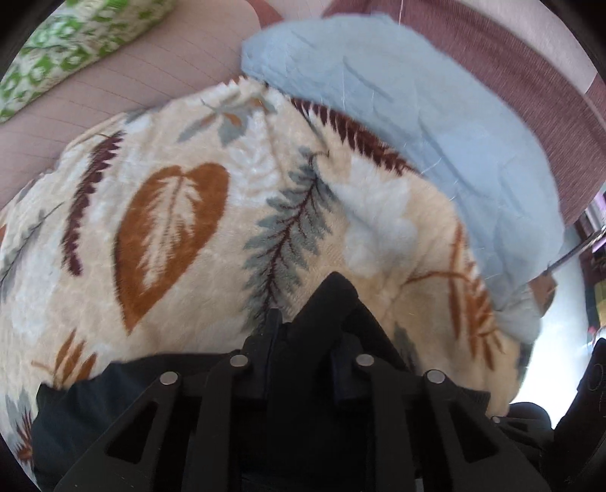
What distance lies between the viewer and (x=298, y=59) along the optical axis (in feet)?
0.816

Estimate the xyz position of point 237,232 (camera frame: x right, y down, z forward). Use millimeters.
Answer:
(-55, -19, 192)

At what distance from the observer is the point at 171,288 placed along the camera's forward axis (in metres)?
0.157

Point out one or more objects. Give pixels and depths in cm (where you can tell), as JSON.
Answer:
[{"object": "leaf-print blanket", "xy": [171, 212], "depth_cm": 18.6}, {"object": "black pants", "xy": [333, 303], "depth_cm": 10.9}, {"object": "pinkish sheet", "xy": [152, 72]}, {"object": "green-and-white patterned pillow", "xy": [76, 42]}, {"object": "pale blue cloth", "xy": [417, 114], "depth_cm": 19.5}]

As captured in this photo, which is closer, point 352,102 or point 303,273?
point 303,273

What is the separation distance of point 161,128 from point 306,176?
215mm

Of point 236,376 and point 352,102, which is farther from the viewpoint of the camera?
point 352,102

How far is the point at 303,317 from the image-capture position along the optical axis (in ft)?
0.337

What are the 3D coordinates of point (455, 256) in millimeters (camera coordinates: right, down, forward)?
(118, 2, 150)

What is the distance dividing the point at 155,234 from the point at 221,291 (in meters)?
0.080

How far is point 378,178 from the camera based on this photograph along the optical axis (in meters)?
0.199

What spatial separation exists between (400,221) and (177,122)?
306mm

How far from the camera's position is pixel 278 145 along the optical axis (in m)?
0.239

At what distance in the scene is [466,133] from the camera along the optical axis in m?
0.177

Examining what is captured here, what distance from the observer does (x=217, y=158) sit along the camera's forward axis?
226mm

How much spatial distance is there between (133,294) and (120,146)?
0.216m

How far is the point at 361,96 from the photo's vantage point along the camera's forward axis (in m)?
0.222

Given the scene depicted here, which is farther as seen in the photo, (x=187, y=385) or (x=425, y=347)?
(x=425, y=347)
